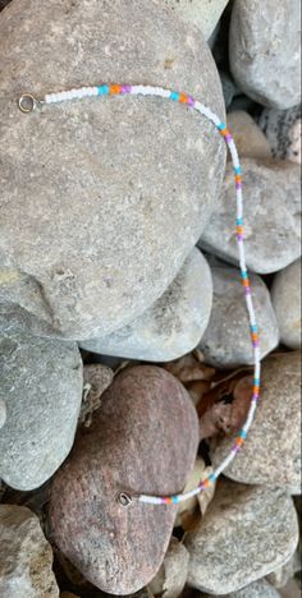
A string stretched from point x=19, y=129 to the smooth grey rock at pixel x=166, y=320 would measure 5.6 in.
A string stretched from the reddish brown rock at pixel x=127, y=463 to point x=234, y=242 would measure 5.4 in.
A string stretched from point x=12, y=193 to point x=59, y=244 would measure 1.1 in.
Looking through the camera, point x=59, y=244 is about 14.6 in away.
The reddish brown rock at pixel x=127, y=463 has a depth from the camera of 17.5 in.
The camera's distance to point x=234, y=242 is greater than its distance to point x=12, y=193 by 5.5 in.
